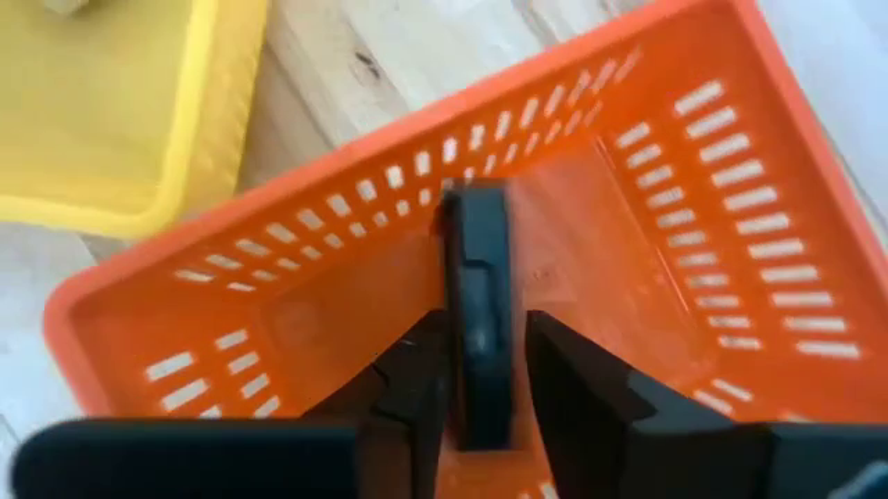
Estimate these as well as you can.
Q1. Is the orange tray located at (722, 236) at a distance of less than 0.029 m from the tips of the gripper fingers?
A1. No.

